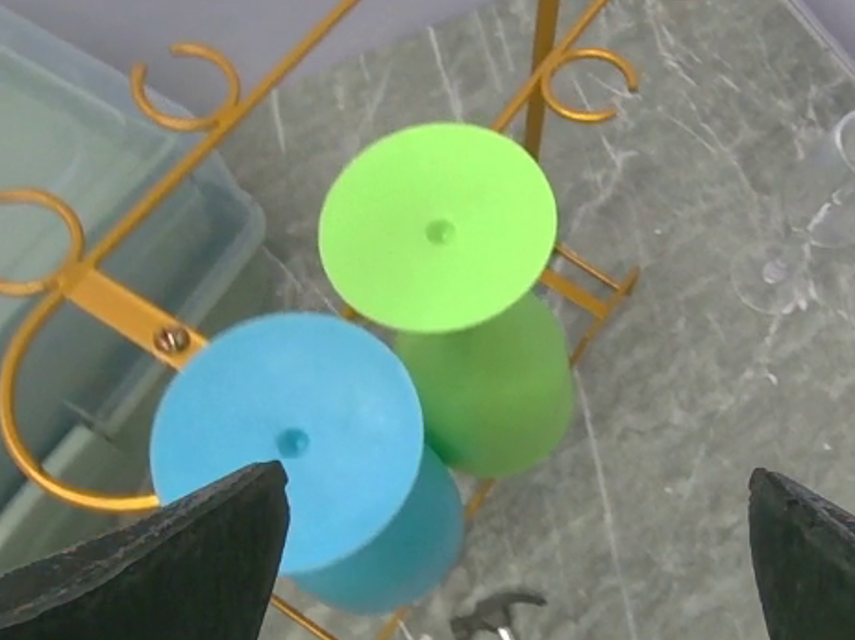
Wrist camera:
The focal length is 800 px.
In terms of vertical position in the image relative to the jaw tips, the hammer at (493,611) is further down.
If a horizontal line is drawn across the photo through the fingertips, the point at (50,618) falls below it.
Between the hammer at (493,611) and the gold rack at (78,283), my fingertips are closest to the gold rack.
